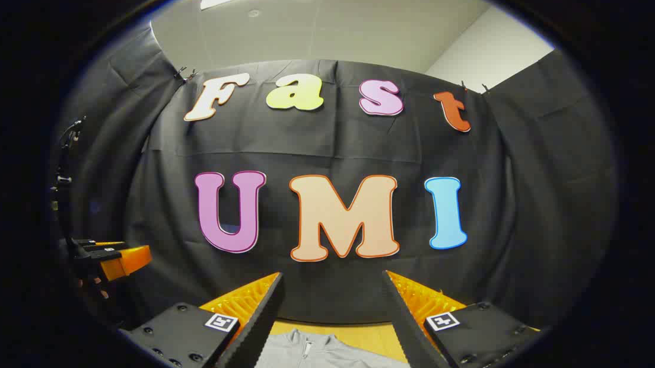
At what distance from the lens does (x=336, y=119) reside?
0.740 metres

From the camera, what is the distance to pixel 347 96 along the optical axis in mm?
771

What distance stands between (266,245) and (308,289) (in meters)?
0.231

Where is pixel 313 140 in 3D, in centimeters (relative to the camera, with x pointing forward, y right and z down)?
(69.8, -5.3, -18.5)

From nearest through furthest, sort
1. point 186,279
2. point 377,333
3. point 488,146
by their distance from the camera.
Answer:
point 377,333
point 186,279
point 488,146

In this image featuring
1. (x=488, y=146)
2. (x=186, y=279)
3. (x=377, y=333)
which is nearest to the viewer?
(x=377, y=333)

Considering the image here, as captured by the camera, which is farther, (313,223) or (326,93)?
(326,93)

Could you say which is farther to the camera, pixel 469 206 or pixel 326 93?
pixel 326 93

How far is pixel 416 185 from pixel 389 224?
0.208 metres

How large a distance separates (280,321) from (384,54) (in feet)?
10.287

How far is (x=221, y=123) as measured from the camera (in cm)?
61.0

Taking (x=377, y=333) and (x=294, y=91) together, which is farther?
(x=294, y=91)

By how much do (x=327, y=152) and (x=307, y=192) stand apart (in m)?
0.187

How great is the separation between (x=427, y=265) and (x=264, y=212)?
62.2 centimetres

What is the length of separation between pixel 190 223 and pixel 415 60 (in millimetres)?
3120

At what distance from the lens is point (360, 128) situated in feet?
2.407

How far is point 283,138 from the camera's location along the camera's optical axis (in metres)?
0.680

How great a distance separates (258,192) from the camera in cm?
62.2

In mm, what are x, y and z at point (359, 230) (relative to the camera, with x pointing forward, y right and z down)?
(623, 108, 181)

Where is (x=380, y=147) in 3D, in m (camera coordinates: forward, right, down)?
(0.714, 0.207, -0.163)

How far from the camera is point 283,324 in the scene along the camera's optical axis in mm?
518

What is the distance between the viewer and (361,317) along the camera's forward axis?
1.758 feet

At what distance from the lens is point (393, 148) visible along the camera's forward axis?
2.346 ft
